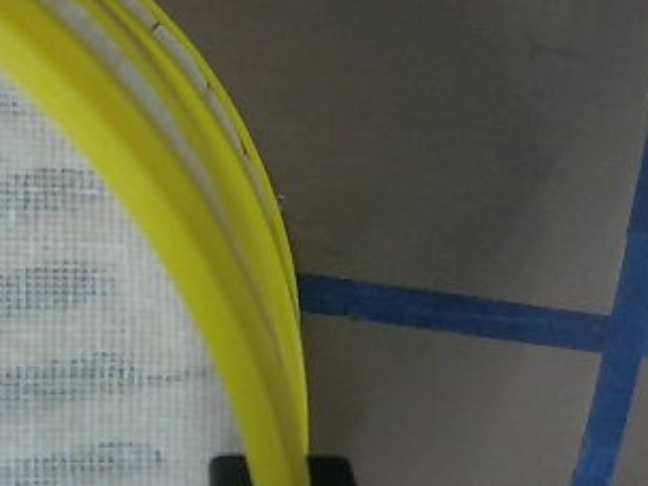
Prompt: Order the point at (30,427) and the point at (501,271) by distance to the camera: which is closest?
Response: point at (30,427)

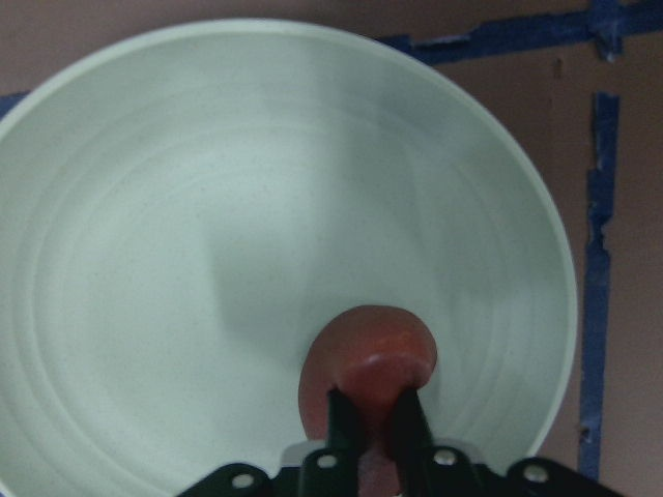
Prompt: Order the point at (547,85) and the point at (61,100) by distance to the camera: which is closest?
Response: point at (61,100)

